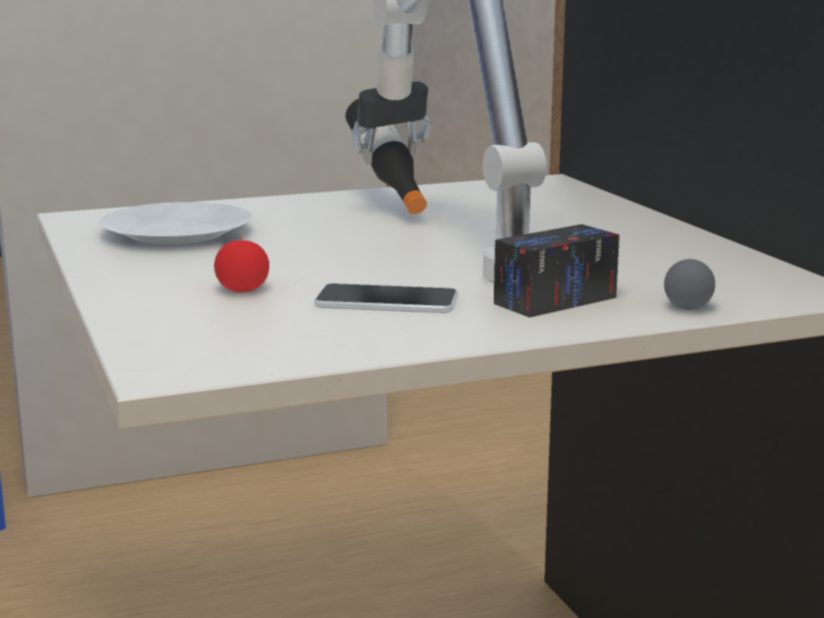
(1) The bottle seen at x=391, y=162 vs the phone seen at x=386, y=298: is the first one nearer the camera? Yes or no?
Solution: No.
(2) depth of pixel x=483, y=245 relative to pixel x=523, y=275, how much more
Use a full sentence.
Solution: Relative to the camera, pixel x=483, y=245 is deeper than pixel x=523, y=275 by 1 ft.
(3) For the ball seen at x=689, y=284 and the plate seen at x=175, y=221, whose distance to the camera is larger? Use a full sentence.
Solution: Between the ball seen at x=689, y=284 and the plate seen at x=175, y=221, the object deeper in the scene is the plate.
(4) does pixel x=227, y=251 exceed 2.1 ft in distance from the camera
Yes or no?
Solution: Yes.
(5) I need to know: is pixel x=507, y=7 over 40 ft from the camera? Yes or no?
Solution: No.
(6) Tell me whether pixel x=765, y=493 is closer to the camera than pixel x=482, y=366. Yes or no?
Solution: No.
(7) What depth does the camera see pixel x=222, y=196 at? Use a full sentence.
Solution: Measured from the camera, pixel x=222, y=196 is 9 ft away.
